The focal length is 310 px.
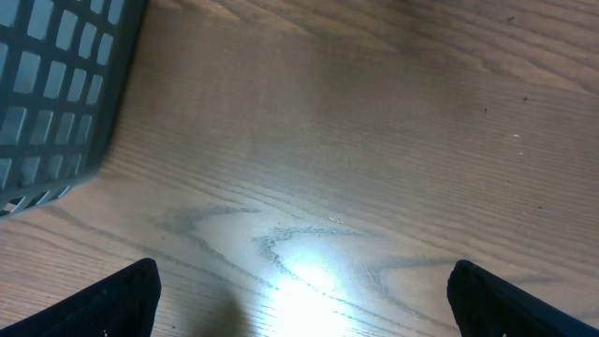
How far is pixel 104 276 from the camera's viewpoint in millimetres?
326

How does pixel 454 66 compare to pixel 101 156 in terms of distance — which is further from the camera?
pixel 101 156

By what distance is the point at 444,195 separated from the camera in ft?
0.97

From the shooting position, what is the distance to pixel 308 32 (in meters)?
0.29

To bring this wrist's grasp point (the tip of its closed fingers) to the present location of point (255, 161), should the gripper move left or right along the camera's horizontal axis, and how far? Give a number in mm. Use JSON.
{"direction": "left", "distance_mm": 45}

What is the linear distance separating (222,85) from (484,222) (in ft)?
0.96

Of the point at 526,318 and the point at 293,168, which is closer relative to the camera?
the point at 526,318

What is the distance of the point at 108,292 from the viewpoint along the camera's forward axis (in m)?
0.07

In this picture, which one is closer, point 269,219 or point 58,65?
point 58,65

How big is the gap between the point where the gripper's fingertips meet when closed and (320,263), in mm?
224

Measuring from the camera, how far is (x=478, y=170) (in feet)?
0.96

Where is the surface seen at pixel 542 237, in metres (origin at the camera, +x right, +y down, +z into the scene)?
(0.235, 0.066, 0.293)

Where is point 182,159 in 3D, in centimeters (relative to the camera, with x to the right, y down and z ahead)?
(-12.2, -1.0, 31.1)

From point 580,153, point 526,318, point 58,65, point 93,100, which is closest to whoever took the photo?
point 526,318

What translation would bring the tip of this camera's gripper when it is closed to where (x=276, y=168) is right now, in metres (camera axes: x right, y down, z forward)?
(-0.024, -0.035, 0.211)

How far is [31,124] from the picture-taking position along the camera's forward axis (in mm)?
208

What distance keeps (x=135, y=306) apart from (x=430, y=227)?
0.908ft

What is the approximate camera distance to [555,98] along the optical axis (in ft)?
0.93

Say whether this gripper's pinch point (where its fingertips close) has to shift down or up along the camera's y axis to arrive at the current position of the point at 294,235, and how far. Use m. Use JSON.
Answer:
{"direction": "down", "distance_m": 0.034}

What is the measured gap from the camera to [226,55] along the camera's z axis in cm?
30.2

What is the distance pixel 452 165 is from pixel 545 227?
0.358 ft

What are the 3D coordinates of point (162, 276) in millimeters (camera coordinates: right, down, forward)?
(-148, 114, 321)

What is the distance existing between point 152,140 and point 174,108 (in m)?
0.04

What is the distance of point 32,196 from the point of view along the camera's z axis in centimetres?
23.5

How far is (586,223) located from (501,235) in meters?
0.08

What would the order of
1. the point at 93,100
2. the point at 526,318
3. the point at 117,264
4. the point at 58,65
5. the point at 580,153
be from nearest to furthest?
the point at 526,318, the point at 58,65, the point at 93,100, the point at 580,153, the point at 117,264

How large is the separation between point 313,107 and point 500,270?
246mm
